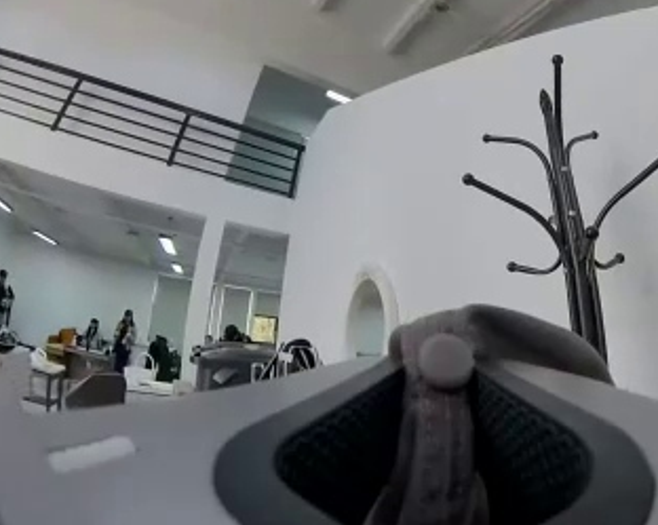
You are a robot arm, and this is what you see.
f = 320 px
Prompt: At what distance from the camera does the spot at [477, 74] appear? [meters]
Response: 1.191

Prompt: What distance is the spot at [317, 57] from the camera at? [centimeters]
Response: 497.9

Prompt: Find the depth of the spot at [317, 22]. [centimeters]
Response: 497.4

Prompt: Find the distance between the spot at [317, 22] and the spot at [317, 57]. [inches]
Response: 32.2

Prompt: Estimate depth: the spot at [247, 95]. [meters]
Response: 4.572

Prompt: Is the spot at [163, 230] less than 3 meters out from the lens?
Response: no

